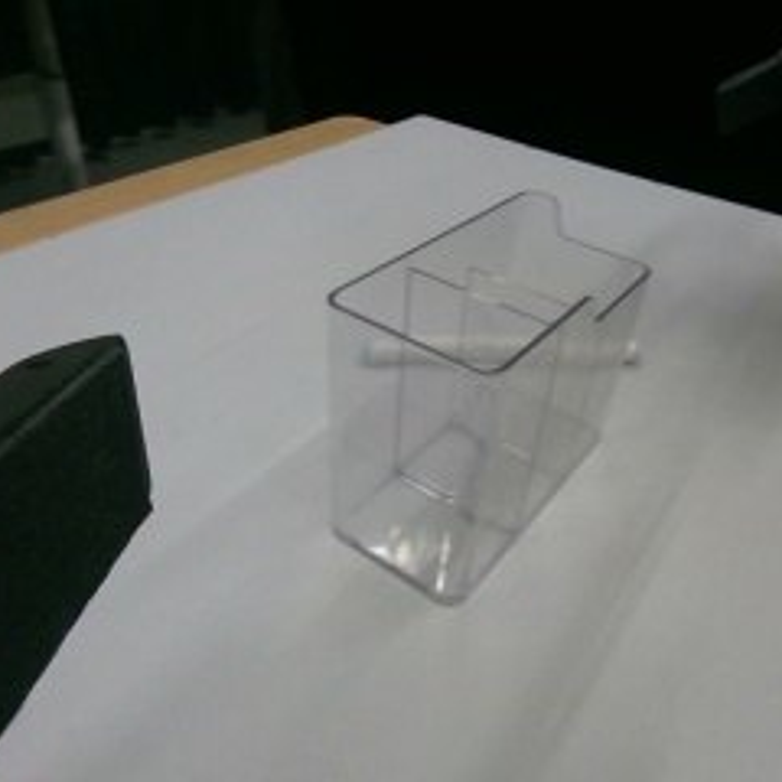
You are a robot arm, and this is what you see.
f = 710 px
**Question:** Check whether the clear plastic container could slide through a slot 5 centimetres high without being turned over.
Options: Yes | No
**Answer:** No

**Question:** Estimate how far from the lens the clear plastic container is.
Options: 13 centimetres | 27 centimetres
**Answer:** 27 centimetres

